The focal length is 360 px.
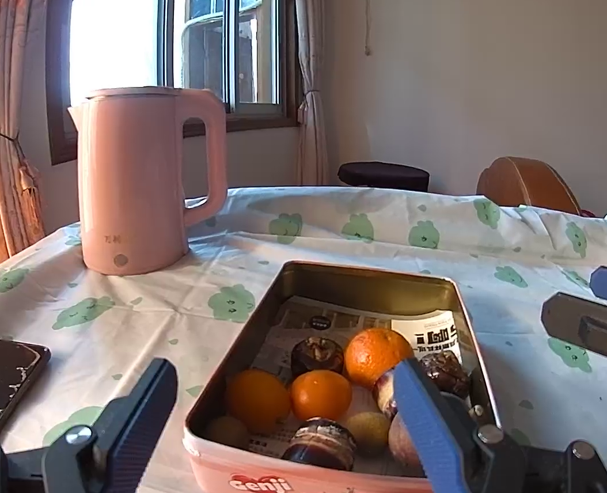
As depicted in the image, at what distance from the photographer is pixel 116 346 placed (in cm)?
24.9

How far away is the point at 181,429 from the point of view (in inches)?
7.07

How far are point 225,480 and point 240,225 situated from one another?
0.37 meters

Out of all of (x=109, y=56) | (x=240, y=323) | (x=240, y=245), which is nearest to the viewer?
(x=240, y=323)

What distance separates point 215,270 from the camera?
0.38 meters

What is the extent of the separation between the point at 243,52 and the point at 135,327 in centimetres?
202.7

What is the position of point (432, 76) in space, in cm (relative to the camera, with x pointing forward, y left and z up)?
(221.5, -93.4, 122.9)

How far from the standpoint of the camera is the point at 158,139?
0.35 m

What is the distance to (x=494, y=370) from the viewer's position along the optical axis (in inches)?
9.23

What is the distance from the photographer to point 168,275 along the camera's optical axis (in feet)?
1.22

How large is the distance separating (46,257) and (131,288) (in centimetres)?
13.4

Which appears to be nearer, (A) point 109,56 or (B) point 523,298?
(B) point 523,298

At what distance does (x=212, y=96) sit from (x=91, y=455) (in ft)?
1.29

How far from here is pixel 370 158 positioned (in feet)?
8.52

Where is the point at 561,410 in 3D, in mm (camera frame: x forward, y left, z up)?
(185, -191, -114)

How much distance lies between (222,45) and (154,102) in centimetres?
166.9

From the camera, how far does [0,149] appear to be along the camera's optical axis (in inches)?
23.68

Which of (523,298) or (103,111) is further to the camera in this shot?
(523,298)

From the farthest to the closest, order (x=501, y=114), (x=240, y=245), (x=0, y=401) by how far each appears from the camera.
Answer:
(x=501, y=114) > (x=240, y=245) > (x=0, y=401)

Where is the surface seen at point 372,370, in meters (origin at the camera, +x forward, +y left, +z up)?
(0.206, -0.043, -0.076)

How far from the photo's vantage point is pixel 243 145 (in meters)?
1.84

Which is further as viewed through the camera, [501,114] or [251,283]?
[501,114]

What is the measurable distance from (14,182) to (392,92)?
94.52 inches
